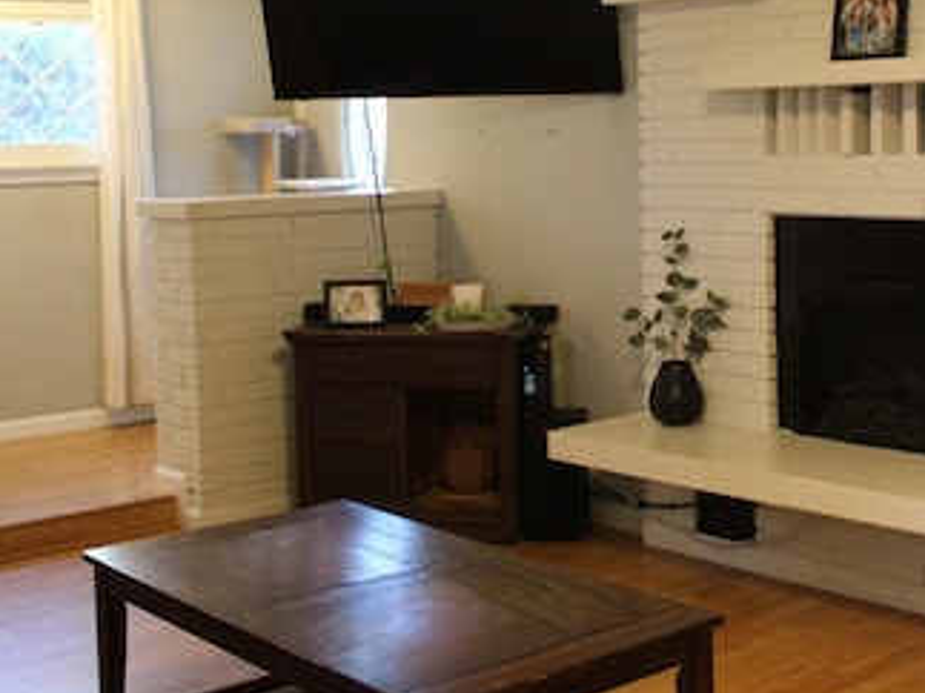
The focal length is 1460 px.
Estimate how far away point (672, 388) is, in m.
4.426
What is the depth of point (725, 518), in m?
4.516
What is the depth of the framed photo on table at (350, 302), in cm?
509.4
